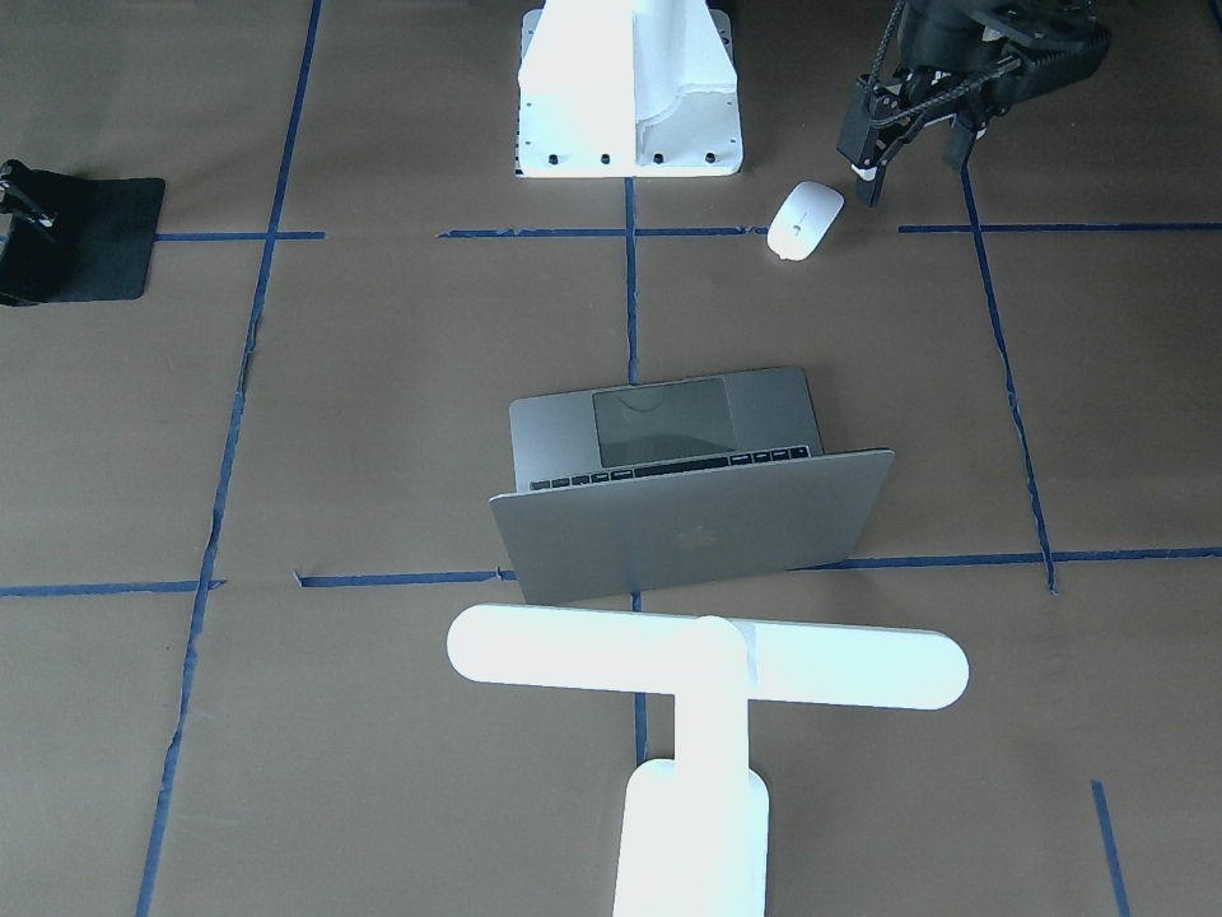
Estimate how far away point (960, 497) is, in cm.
88.2
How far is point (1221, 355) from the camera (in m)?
0.966
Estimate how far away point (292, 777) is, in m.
0.751
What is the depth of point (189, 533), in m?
0.836
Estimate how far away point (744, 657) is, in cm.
46.6
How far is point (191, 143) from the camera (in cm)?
102.0
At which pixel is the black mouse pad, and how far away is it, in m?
(73, 240), 0.954 m
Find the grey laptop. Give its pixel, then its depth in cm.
(639, 489), 65.2 cm
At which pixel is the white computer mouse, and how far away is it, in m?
(805, 217), 0.986 m
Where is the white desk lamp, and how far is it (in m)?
(694, 834), 0.423 m
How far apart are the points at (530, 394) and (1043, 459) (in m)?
0.533
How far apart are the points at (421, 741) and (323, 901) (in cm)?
13.9
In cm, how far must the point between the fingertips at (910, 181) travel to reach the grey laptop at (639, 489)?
32.8
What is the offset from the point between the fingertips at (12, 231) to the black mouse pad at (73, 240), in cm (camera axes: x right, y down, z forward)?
4.7, 0.3, 2.4
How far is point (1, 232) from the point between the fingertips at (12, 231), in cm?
3.4
